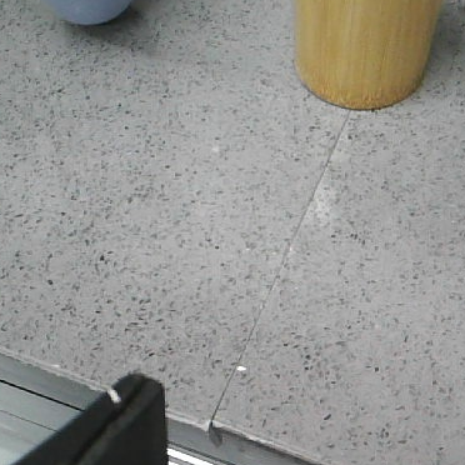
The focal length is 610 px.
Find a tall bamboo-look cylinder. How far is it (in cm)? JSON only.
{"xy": [366, 13], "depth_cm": 30.3}
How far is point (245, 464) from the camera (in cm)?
30.3
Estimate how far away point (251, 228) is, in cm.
32.0
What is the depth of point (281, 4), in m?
0.410
